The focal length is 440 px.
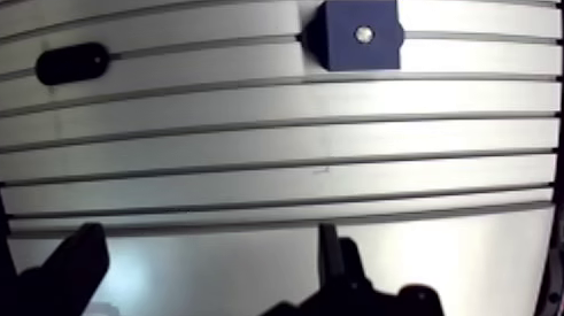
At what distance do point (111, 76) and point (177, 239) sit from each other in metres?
0.221

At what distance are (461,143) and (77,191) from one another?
1.653 feet

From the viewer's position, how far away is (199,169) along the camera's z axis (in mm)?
540

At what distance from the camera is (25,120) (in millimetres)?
519

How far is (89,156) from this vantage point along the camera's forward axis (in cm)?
53.1

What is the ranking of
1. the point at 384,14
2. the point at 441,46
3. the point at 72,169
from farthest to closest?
the point at 72,169, the point at 441,46, the point at 384,14

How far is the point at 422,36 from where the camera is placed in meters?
0.497

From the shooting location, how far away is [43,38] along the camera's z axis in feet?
1.616

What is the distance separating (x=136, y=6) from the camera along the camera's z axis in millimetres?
485

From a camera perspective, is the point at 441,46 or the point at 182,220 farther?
the point at 182,220

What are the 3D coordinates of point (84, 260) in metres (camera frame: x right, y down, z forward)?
(-0.072, 0.036, 0.146)

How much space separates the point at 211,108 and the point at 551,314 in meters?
0.590

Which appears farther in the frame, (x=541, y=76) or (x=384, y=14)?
(x=541, y=76)

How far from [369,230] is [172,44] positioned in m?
0.332

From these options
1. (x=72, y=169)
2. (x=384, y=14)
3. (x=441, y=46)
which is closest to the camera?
(x=384, y=14)

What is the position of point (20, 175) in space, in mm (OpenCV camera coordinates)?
(-367, 19, 538)

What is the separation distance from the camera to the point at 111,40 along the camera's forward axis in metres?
0.495

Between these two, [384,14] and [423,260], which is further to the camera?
[423,260]

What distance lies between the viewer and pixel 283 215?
21.74 inches

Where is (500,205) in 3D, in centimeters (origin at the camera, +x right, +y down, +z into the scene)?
(29.7, 6.1, 54.6)

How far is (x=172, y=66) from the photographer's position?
0.504 m

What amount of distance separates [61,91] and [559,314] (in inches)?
31.10

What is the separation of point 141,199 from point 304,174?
0.211 metres
